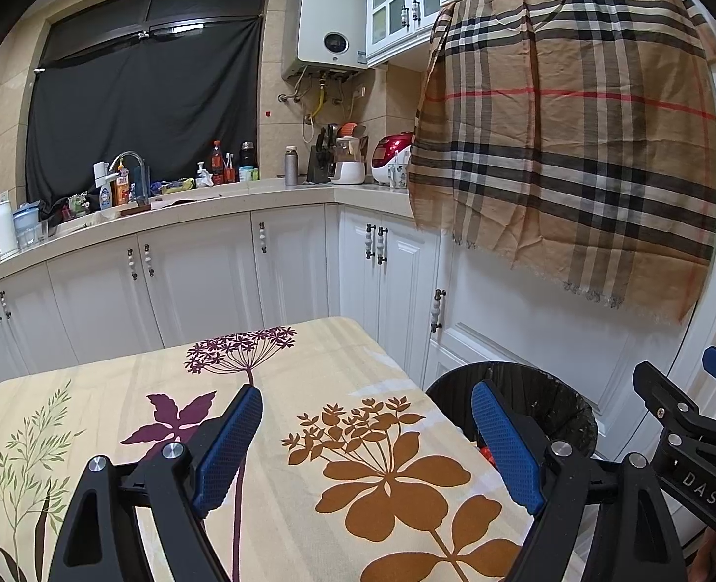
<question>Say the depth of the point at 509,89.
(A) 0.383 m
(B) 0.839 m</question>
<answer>A</answer>
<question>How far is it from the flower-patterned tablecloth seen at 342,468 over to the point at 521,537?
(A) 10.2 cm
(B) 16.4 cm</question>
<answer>B</answer>
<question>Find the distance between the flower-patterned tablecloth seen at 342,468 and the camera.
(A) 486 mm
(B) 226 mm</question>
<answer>B</answer>
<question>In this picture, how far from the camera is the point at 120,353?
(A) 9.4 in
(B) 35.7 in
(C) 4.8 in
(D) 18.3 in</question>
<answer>B</answer>
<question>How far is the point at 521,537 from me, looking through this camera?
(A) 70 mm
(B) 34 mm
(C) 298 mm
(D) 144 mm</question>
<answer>D</answer>
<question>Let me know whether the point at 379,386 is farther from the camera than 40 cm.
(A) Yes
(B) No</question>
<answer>B</answer>
